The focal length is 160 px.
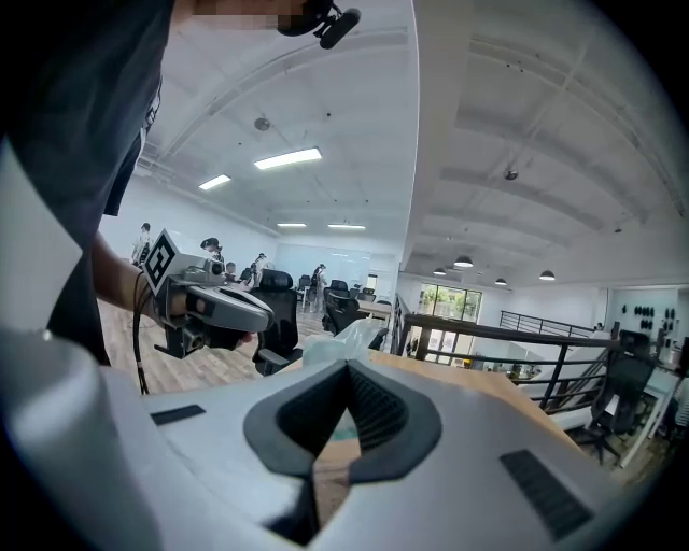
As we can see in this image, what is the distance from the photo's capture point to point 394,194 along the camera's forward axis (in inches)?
158.13

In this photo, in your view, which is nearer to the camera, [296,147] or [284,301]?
[284,301]

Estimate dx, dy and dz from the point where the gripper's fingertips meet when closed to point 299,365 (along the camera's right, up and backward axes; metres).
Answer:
(-0.215, -0.365, -0.596)

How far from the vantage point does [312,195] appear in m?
4.573

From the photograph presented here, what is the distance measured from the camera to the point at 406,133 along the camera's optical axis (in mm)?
2158

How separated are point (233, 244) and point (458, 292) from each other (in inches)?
348.76

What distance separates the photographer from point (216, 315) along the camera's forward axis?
0.146 m

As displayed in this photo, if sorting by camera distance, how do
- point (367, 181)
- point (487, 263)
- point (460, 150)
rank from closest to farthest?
point (460, 150), point (367, 181), point (487, 263)

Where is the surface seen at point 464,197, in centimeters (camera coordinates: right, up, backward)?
(286.4, 194.7, -320.0)

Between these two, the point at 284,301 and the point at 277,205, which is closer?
the point at 284,301

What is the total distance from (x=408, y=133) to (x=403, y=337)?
315.2 centimetres

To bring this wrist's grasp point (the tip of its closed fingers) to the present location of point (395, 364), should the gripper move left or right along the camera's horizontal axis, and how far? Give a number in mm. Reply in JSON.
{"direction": "right", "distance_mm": 292}

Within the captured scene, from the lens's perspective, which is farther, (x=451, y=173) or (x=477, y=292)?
(x=477, y=292)

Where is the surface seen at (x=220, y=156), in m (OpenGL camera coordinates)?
(-3.054, 2.929, -2.785)

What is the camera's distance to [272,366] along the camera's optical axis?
0.923m

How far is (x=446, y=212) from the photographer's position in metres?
3.942

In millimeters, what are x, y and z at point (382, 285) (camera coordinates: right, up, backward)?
(1243, -283, -5485)

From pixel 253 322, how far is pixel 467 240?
663.2cm

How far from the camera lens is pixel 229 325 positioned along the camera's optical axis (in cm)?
15.2

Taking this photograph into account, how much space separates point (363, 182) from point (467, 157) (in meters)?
2.407

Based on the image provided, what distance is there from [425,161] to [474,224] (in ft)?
14.578

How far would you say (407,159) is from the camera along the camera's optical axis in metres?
2.757

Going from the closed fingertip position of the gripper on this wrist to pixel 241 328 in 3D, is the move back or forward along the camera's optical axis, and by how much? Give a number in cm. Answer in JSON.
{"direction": "forward", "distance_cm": 5.1}

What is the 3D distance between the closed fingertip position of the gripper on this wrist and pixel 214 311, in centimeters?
14.1

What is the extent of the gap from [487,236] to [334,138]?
536.9 cm

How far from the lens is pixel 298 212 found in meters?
5.787

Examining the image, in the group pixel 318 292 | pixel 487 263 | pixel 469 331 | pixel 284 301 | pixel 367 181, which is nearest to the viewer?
pixel 469 331
